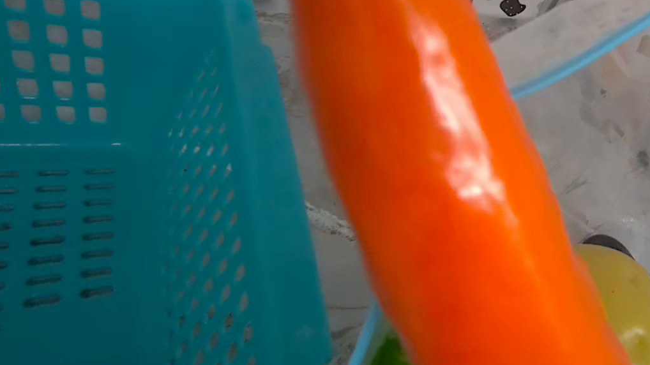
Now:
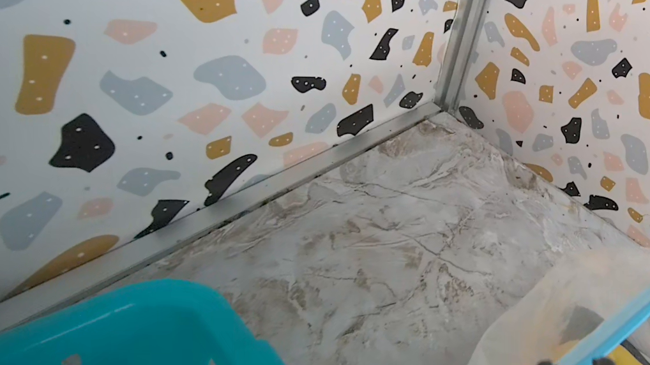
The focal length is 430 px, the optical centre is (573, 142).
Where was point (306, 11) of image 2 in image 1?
out of view
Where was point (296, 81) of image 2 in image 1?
out of view
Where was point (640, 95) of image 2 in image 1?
out of view
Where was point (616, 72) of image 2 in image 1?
out of view
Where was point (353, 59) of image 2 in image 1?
out of view
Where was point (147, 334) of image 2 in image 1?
out of view
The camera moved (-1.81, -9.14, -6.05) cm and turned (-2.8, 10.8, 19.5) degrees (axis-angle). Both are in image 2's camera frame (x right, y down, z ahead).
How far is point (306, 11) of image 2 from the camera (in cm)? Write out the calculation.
In image 1: out of view, so can't triangulate
Depth ~ 39.4 cm
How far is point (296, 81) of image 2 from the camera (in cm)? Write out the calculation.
In image 1: out of view, so can't triangulate
Depth ~ 42.3 cm
